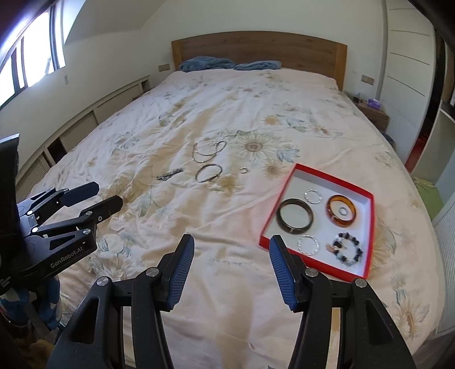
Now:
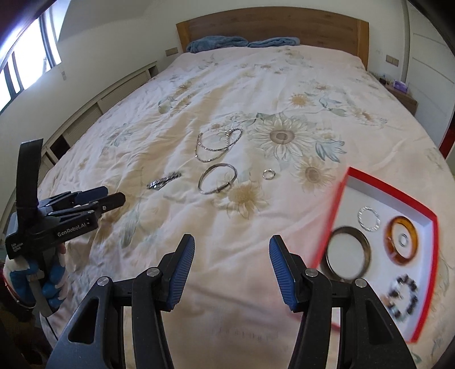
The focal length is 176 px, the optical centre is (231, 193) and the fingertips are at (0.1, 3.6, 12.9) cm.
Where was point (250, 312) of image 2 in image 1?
[232, 247]
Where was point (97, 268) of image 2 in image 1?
[116, 234]
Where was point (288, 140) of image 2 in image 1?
[258, 149]
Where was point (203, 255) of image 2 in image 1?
[200, 218]
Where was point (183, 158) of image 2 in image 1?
[184, 160]
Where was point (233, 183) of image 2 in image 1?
[219, 175]
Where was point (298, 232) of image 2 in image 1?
[261, 202]
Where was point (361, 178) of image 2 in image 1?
[306, 171]
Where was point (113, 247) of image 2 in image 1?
[131, 217]
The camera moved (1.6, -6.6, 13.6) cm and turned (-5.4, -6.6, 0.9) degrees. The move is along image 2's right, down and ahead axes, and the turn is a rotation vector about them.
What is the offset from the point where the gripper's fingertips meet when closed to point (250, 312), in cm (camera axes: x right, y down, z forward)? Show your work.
In image 1: (232, 247)
Lens distortion: too large to triangulate
Estimated depth ≈ 16.2 cm
Right of the camera ≈ 2.2 cm
Down from the camera ≈ 13.2 cm
From the fingertips = (right, down, depth) - fingertips = (2.2, 13.2, 16.2) - (0.1, 3.6, 12.9) = (2.1, 9.6, 3.3) cm
Is that point where the fingertips would close? no
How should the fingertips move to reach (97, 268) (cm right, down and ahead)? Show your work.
In image 1: (116, 234)
Lens distortion: too large to triangulate
Estimated depth ≈ 21.3 cm
Right of the camera ≈ -22.6 cm
Down from the camera ≈ 12.6 cm
From the fingertips = (right, down, depth) - fingertips = (-22.6, 12.6, 21.3) - (0.1, 3.6, 12.9) = (-22.7, 9.0, 8.4) cm
Is that point where the fingertips would close? no
